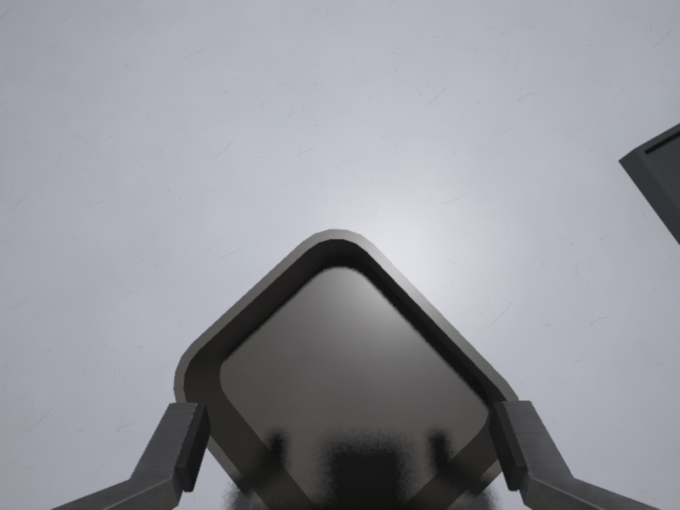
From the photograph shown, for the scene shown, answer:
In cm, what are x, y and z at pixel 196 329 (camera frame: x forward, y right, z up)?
(32.4, -9.8, -5.1)

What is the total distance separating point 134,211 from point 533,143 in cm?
28.5

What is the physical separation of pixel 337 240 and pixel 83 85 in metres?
0.250

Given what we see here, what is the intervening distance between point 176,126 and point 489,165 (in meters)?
0.227

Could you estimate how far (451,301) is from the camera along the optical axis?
12.26 inches

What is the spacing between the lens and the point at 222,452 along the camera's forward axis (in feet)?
0.819

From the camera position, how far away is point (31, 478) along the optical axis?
0.318 meters

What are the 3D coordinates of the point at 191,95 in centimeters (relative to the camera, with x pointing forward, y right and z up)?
(35.5, -11.1, 12.0)

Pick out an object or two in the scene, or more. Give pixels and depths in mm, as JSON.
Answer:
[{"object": "bin", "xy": [344, 388], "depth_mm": 305}]

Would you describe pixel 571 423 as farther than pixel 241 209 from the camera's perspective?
No

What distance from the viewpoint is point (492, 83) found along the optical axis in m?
0.334

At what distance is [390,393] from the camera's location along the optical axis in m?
0.302

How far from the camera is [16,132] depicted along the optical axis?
0.363m

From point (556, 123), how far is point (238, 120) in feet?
0.734

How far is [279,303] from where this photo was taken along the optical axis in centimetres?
31.8

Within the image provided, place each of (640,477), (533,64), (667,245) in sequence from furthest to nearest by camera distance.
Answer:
(533,64)
(667,245)
(640,477)

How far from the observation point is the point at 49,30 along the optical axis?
37.6 centimetres

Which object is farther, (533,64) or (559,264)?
(533,64)
